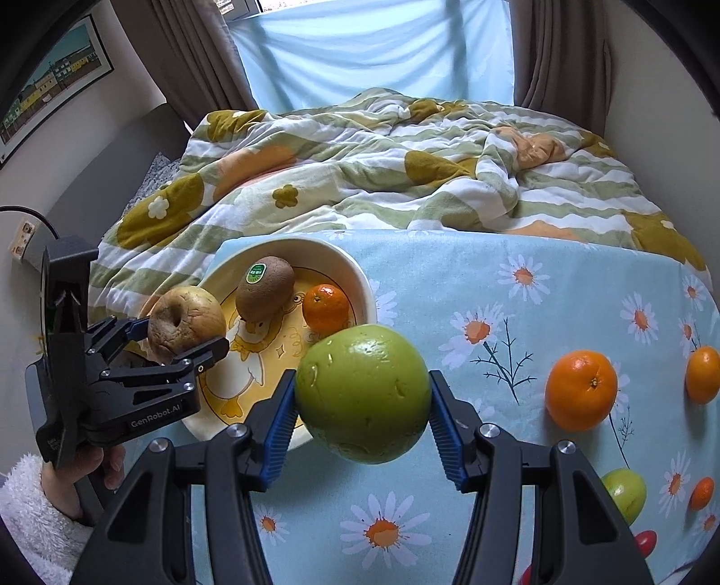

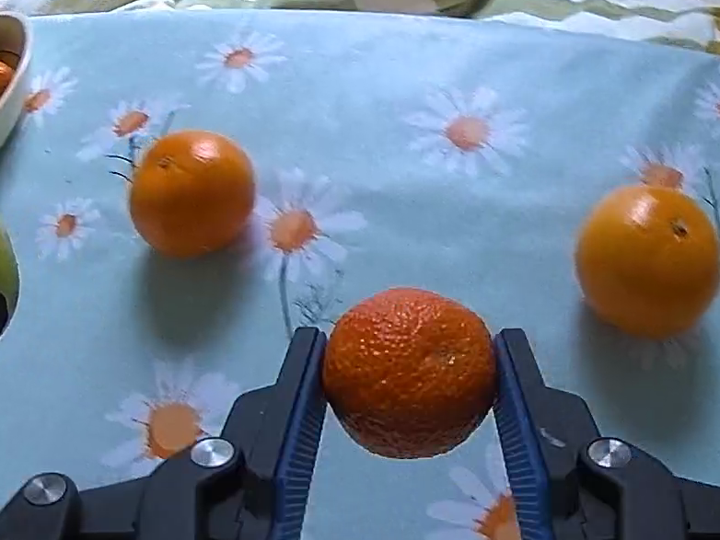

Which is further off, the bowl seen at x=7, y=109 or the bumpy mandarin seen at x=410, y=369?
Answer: the bowl
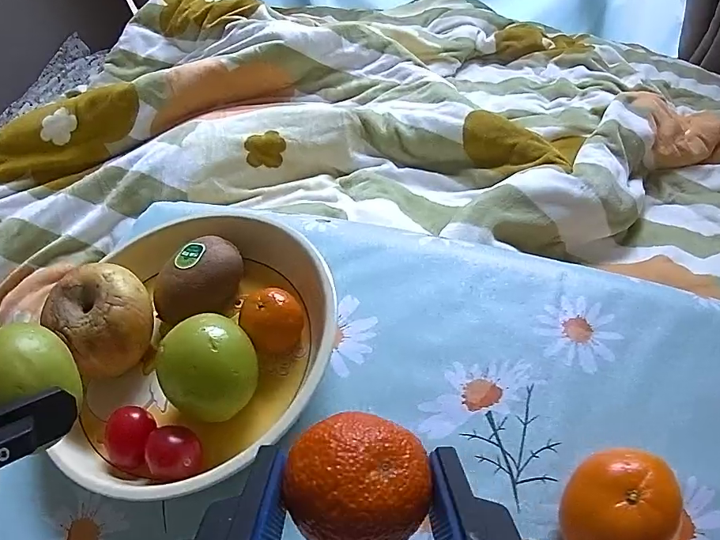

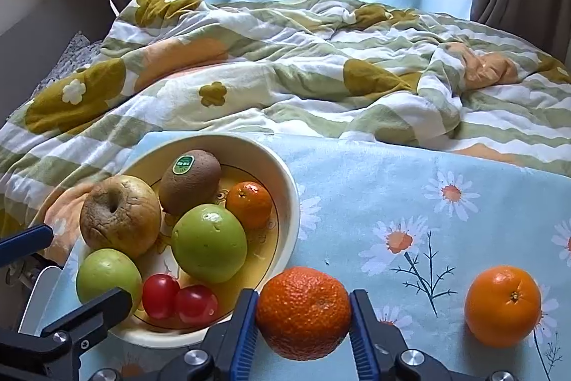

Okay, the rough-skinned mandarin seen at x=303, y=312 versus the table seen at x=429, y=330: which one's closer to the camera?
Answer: the rough-skinned mandarin
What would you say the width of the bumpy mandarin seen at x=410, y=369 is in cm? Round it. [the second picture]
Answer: approximately 3 cm
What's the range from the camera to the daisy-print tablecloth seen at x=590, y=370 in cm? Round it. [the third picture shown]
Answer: approximately 25 cm
